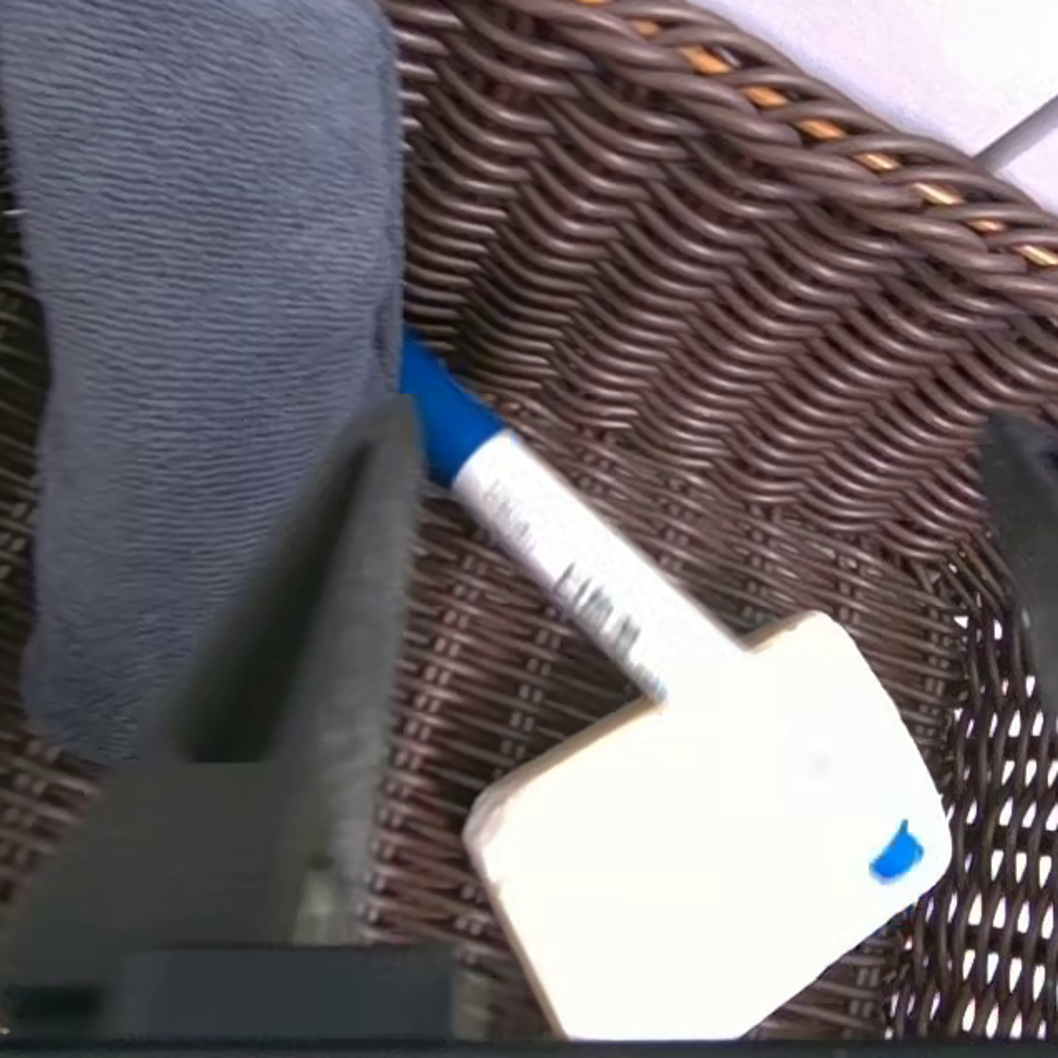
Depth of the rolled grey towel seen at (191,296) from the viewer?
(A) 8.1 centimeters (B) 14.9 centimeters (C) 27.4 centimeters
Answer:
(B)
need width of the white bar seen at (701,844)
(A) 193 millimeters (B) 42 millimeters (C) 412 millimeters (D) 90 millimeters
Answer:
(D)
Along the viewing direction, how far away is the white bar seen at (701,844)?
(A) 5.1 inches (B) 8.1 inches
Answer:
(B)
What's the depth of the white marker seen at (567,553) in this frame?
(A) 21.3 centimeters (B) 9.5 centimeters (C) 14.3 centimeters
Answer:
(A)
